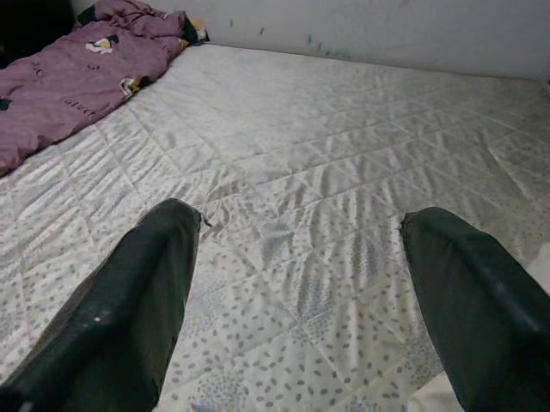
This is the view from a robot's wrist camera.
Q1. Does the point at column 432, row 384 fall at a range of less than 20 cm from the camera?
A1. nope

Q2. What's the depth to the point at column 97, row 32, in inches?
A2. ~46.9 in

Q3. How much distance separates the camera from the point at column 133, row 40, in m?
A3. ~1.180 m

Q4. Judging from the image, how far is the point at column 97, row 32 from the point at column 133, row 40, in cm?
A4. ~13.2 cm

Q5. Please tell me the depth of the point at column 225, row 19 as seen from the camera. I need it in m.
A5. ~1.285 m

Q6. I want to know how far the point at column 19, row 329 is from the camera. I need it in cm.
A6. ~42.0 cm

